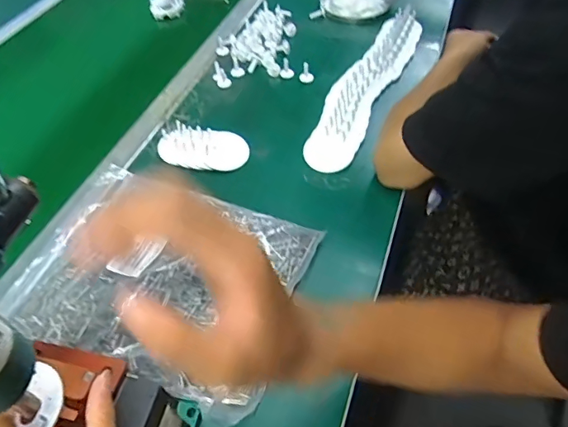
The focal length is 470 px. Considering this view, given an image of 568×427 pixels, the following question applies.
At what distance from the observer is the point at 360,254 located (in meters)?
0.53

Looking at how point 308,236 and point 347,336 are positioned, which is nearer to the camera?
point 347,336

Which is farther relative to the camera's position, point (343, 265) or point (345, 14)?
point (345, 14)

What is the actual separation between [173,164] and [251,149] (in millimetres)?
100

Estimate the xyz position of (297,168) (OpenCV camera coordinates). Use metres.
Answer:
(0.017, -0.058, 0.584)

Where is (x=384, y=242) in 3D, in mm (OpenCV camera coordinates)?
(113, 31, 531)

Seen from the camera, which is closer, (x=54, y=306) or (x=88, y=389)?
(x=88, y=389)

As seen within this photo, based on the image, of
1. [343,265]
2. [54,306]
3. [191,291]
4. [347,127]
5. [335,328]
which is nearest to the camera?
[191,291]

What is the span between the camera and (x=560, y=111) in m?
0.41

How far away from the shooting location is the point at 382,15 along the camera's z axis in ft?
2.62

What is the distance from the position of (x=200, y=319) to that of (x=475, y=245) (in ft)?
1.81

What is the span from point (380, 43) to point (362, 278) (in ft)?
1.23

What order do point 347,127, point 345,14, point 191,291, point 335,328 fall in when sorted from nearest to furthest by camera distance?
1. point 191,291
2. point 335,328
3. point 347,127
4. point 345,14

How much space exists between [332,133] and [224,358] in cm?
42.2

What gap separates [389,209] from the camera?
54.0cm

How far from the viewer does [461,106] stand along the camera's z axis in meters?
0.44

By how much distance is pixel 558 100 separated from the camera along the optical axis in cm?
39.7

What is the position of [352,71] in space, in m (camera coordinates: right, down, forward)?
(0.098, -0.203, 0.647)

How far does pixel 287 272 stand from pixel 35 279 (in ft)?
0.83

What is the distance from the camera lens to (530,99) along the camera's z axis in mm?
405

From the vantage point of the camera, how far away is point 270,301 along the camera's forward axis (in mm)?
230

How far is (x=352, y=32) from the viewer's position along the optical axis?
76.1 cm

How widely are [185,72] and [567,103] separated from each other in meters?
0.54
